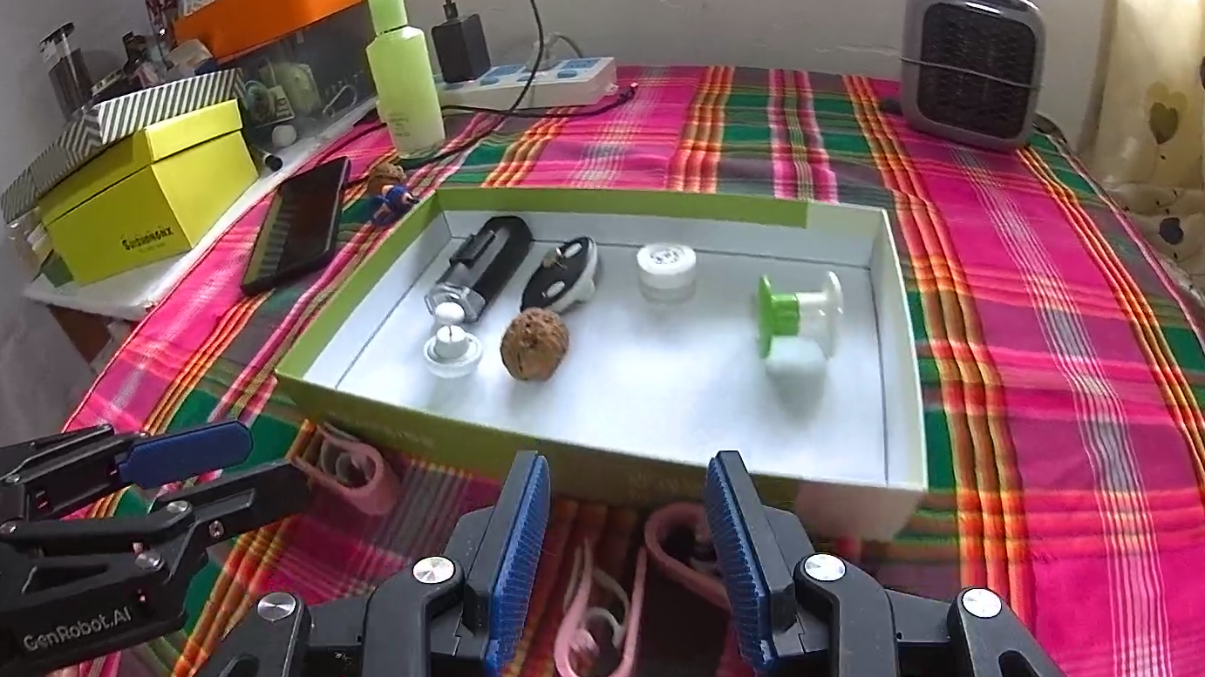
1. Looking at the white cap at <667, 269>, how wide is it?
Somewhere near 26 mm.
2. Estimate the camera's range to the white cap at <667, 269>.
The camera is 231 mm from the white cap at <667, 269>.
